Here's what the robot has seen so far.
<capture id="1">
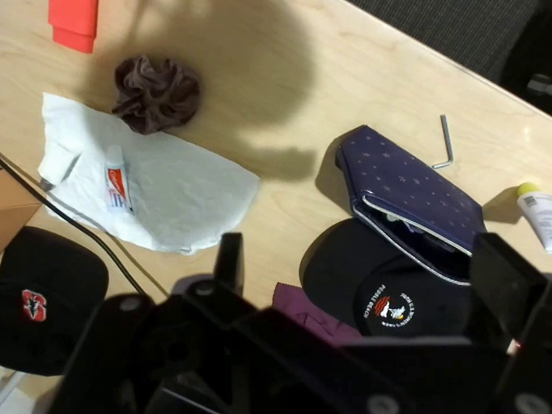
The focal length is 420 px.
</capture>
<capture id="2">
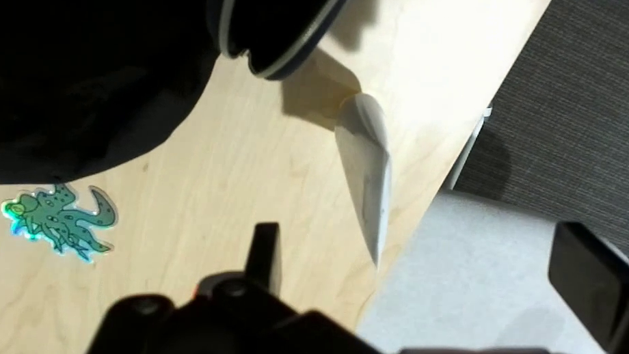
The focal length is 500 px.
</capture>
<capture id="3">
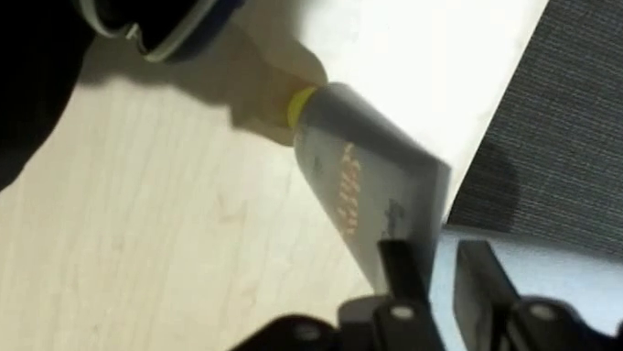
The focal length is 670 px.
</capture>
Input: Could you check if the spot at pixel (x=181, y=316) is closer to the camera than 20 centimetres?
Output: No
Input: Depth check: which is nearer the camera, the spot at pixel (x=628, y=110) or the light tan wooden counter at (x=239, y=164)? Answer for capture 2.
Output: The light tan wooden counter at (x=239, y=164)
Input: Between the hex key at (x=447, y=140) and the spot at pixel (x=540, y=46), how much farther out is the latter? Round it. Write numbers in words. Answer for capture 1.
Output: Sixty-two centimetres
